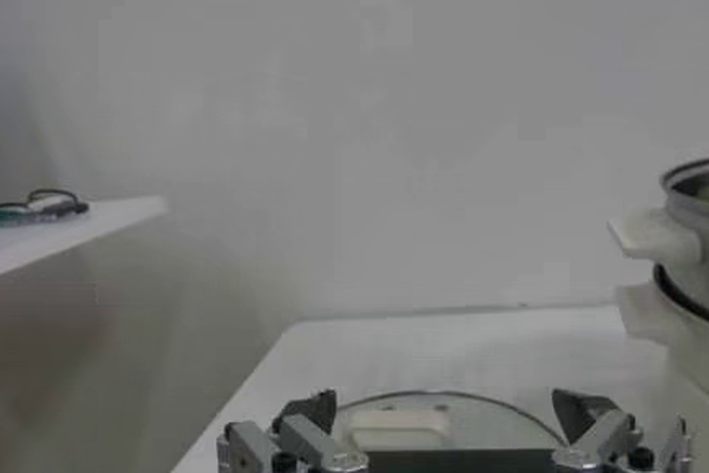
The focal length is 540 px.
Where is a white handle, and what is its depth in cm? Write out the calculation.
Position in the image: (650, 238)
Edges: (613, 236), (698, 236)
Size in pixels = 698 - 613 = 85 px
Actual size ~ 5.3 cm
Distance from the camera = focal length * actual size / size in pixels = 540 * 5.3 / 85 = 33.7 cm
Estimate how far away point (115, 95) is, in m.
0.731
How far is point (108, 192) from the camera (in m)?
0.776
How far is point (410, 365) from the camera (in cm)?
62.4
